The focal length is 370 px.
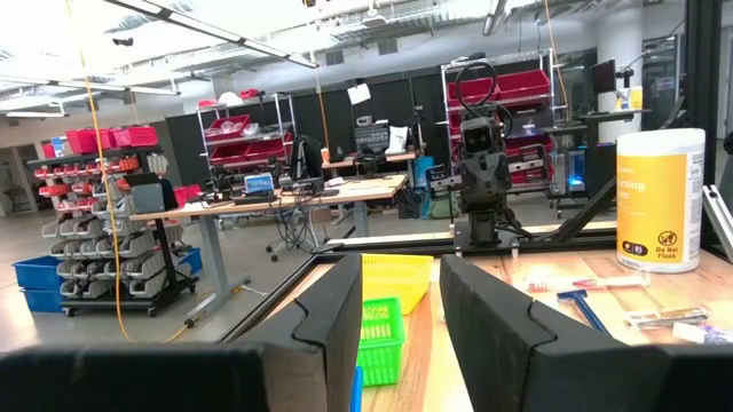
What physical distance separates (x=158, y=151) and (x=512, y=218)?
2.814 m

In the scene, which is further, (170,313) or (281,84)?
(281,84)

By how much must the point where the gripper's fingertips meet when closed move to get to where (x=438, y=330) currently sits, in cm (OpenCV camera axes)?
(8.3, 14.4, 39.2)

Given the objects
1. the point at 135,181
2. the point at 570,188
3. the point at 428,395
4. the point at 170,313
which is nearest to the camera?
the point at 428,395

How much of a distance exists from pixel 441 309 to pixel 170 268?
117.67 inches

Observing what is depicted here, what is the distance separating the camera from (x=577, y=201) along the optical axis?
12.310ft

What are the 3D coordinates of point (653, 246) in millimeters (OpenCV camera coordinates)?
(439, 57, 568)

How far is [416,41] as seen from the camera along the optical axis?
4731mm

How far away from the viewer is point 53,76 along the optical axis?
15.286 feet

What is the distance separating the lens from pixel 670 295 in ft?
1.654

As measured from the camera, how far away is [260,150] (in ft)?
14.803

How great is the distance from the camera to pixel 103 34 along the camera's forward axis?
13.471 feet

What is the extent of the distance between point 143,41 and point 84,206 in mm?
2591

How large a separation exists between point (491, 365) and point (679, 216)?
0.648 metres

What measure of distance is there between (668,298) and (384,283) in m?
0.390

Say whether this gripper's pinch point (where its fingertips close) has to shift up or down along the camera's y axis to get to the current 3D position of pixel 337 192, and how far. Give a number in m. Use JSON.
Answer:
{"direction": "up", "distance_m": 0.121}

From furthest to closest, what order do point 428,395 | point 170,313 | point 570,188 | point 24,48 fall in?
point 24,48 > point 570,188 > point 170,313 > point 428,395

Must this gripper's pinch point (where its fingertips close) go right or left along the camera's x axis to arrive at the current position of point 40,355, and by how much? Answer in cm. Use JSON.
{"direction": "left", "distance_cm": 4.2}

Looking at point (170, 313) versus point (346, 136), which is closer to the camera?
point (170, 313)

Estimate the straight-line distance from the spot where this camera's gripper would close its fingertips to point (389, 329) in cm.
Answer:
40.0

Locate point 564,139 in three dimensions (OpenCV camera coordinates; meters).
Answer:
(1.968, -0.715, 3.732)

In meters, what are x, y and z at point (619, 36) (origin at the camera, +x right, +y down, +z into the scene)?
(2.749, -1.915, 4.042)

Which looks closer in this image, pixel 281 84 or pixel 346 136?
pixel 346 136

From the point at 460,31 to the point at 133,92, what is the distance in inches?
177.02

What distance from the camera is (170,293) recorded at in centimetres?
298.2

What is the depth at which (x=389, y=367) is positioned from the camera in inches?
15.60

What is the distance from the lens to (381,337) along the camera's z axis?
484 millimetres
